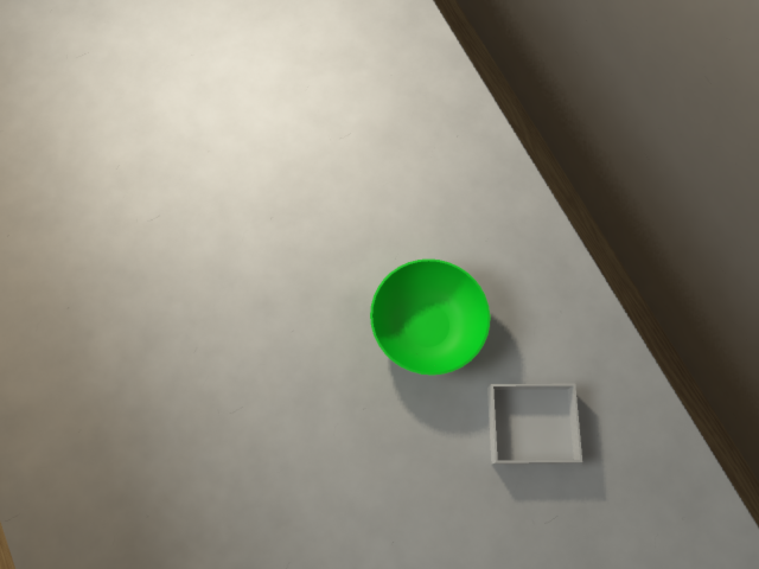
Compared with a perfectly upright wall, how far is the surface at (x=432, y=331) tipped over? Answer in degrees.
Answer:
About 90 degrees
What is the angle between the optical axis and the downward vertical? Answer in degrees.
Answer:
About 18 degrees
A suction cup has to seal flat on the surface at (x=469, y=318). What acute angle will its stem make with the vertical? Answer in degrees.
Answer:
About 46 degrees
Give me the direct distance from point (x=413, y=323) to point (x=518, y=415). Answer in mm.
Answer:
About 173 millimetres
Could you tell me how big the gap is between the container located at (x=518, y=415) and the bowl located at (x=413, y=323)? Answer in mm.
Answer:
About 40 millimetres
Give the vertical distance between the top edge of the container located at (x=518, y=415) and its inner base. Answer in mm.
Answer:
About 26 millimetres
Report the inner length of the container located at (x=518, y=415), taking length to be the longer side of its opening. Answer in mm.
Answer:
About 97 millimetres
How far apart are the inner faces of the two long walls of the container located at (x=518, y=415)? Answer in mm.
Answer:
About 87 millimetres
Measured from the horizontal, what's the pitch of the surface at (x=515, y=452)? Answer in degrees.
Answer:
About 0 degrees
